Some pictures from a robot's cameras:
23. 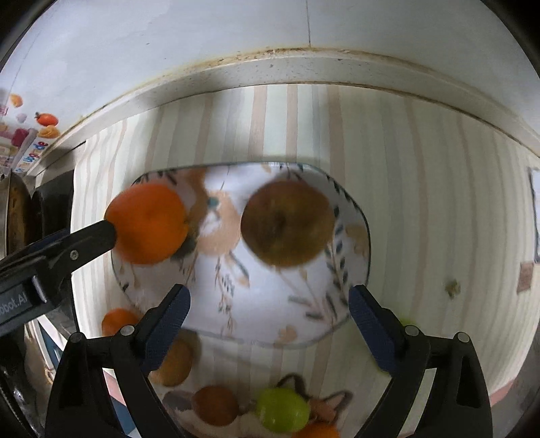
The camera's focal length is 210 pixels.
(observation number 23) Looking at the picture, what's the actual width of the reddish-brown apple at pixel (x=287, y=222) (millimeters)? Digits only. 59
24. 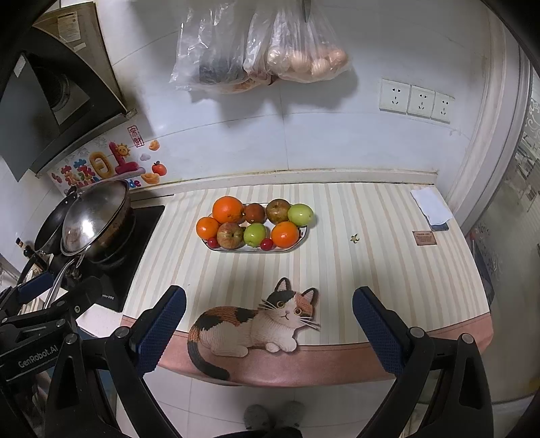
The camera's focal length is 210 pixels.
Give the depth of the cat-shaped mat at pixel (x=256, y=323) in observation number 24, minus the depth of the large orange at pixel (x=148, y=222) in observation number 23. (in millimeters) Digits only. 252
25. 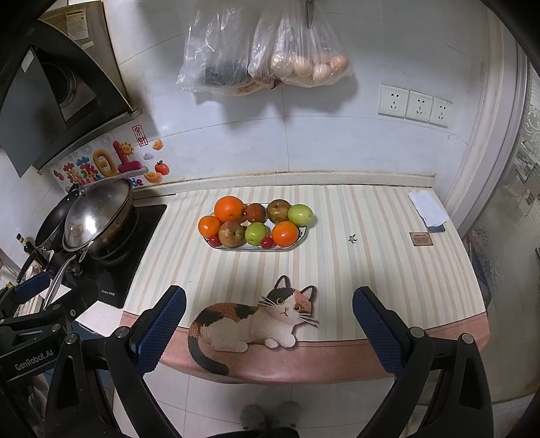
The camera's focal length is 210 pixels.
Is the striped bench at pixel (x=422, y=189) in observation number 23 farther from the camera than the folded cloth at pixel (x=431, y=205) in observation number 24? No.
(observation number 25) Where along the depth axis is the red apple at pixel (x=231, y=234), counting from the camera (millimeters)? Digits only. 489
